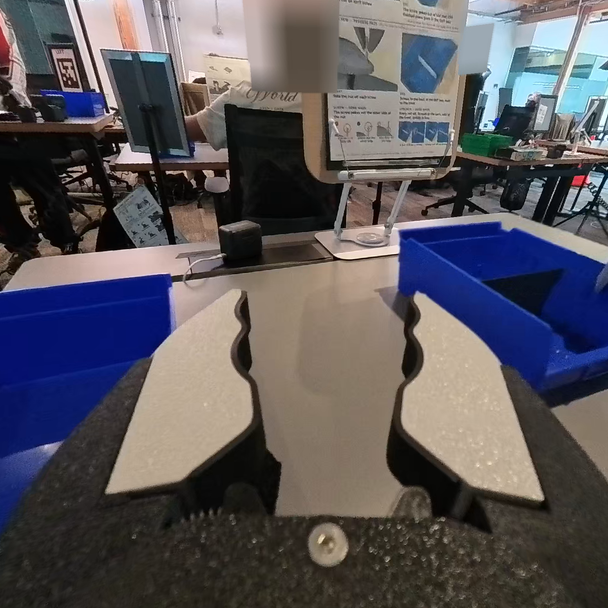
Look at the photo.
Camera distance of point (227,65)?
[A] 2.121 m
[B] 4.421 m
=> [A]
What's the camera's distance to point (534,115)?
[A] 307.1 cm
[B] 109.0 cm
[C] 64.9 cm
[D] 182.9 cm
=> [A]
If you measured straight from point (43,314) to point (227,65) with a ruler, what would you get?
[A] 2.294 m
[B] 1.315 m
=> [A]
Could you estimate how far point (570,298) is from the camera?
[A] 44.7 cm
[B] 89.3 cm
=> [A]
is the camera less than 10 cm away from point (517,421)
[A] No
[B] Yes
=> [B]
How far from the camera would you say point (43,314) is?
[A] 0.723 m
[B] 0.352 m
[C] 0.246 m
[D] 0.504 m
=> [B]
